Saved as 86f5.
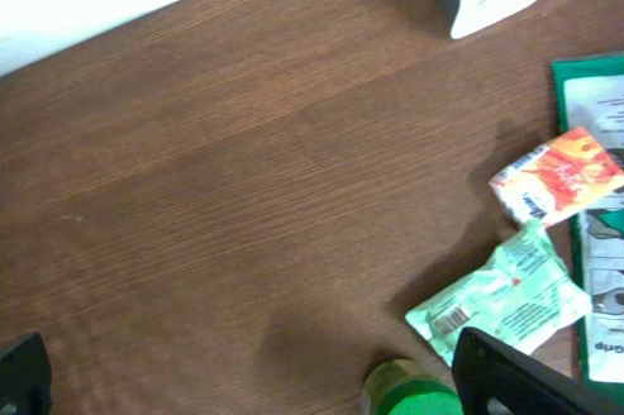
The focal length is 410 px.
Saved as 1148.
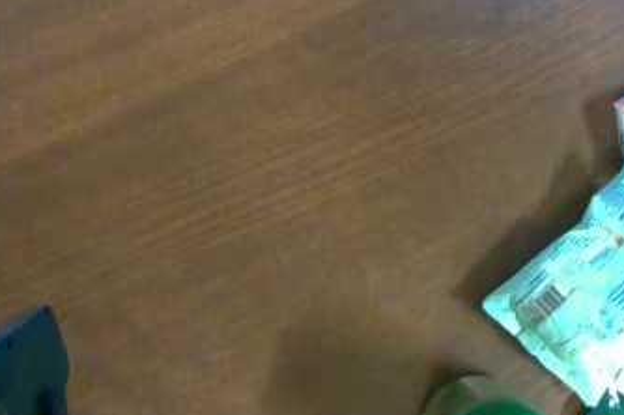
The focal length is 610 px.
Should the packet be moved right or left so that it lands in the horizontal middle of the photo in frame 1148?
Left.
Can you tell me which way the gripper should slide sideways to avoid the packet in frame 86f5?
Left.
